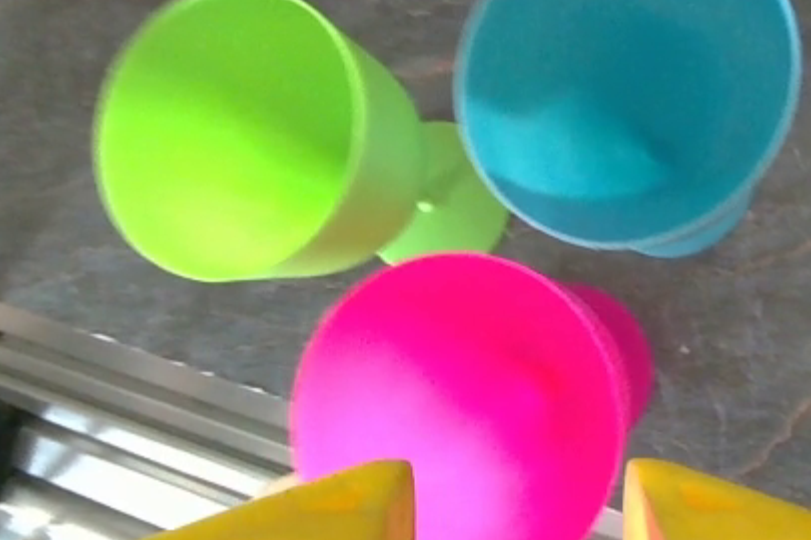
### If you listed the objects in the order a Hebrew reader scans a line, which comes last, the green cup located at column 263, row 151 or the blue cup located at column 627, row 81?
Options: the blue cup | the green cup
the green cup

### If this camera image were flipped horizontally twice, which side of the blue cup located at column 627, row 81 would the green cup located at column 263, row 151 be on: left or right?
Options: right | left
left

